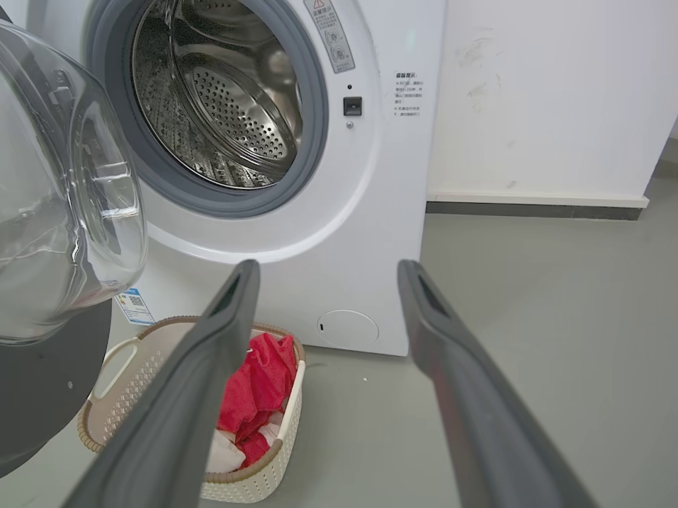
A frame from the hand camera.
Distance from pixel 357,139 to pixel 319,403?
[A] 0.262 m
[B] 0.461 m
[B] 0.461 m

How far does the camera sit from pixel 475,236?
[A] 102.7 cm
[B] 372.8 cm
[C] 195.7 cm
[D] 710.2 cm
[A] 102.7 cm

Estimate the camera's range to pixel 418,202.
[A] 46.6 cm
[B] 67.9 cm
[A] 46.6 cm

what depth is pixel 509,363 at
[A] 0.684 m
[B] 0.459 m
[A] 0.684 m

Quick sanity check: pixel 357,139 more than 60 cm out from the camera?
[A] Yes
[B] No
[B] No

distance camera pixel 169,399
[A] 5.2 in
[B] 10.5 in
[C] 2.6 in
[C] 2.6 in

